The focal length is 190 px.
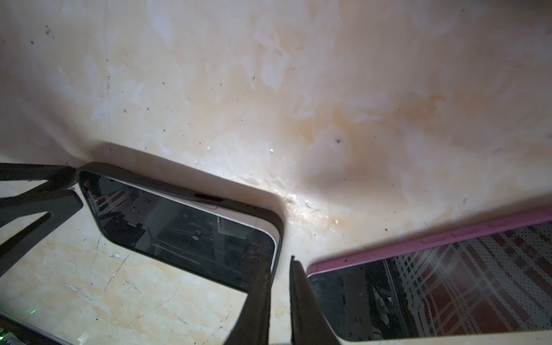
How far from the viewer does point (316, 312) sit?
0.064 m

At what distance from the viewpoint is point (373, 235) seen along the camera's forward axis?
12.0 centimetres

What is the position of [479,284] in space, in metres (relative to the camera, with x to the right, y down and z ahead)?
(0.110, 0.060, 0.106)

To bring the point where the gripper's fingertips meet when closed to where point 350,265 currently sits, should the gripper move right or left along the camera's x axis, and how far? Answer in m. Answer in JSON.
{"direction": "right", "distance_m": 0.046}

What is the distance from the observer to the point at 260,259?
5.48 inches

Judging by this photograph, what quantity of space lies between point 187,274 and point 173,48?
6.65 inches

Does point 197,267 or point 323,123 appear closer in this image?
point 323,123

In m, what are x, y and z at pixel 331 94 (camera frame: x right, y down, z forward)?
(0.026, -0.034, 0.095)

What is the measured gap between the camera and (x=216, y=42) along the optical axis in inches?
3.83

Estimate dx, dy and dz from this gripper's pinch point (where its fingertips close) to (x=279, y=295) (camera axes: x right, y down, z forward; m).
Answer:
(0.001, 0.048, 0.065)

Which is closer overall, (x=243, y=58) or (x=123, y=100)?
(x=243, y=58)

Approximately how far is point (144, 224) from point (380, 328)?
0.187 m

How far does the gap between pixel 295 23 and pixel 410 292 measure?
15.6 centimetres

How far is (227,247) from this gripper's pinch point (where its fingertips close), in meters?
0.059

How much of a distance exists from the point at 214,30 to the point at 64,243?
10.11 inches

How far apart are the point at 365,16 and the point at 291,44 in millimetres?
33

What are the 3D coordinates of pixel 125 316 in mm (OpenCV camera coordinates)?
(-185, 167, 231)

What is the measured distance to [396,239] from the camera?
117 mm

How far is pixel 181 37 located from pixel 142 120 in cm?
5.6

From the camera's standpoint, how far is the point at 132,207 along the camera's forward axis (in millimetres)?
143

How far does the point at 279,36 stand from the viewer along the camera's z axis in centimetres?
9.1

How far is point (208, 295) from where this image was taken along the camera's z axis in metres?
0.180

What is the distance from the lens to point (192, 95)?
0.110 metres

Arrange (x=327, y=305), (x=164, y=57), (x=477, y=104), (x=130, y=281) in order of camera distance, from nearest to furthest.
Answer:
(x=477, y=104) < (x=164, y=57) < (x=327, y=305) < (x=130, y=281)

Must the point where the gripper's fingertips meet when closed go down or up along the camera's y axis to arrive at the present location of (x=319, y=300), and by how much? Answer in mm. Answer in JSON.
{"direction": "down", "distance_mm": 40}

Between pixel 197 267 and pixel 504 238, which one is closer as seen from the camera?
pixel 504 238

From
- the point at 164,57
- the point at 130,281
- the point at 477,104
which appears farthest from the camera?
the point at 130,281
